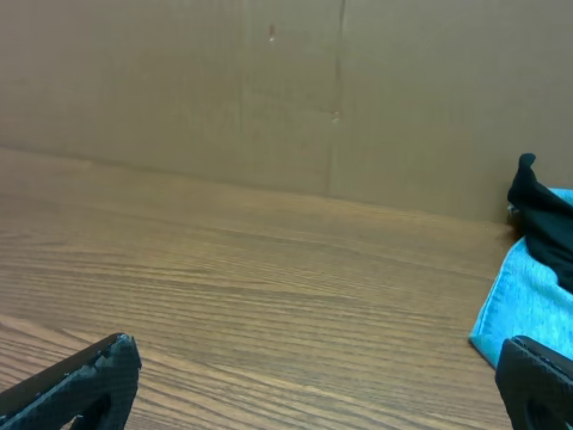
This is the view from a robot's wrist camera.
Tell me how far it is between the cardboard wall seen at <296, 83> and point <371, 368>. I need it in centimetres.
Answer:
42cm
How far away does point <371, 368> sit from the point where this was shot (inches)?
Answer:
13in
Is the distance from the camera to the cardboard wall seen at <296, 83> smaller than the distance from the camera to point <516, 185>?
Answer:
no
